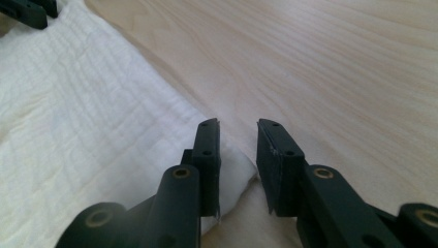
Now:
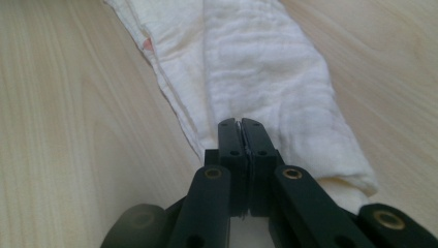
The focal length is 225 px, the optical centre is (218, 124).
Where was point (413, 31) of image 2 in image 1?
[236, 82]
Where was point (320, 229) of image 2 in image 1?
on the gripper
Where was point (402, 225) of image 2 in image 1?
on the gripper
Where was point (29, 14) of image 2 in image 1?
out of view
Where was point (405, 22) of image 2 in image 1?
[231, 74]
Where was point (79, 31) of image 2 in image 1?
out of view
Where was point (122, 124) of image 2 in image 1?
out of view
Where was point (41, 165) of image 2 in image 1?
out of view
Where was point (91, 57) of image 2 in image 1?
out of view
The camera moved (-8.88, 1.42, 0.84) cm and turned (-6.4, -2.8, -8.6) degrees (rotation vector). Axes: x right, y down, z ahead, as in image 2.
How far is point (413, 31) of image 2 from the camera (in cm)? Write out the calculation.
Match in image 1: (236, 82)
Lens distortion: small
Corrected for the turn = (236, 82) rotated by (6.4, 2.8, 8.6) degrees = (256, 59)
Shift in x = 256 - 413 = -157 px
Pixels from centre = 256 - 218 = 38 px
Depth = (focal length * move right - pixels from centre * move ahead) / shift = (225 * (-8.88) - 38 * 0.84) / (-157) = (-1998 - 31.92) / (-157) = -2029.92 / (-157) = 12.9 cm
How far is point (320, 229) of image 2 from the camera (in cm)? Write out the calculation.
Match in image 1: it moves with the camera, so can't triangulate
Depth ~ 4.9 cm
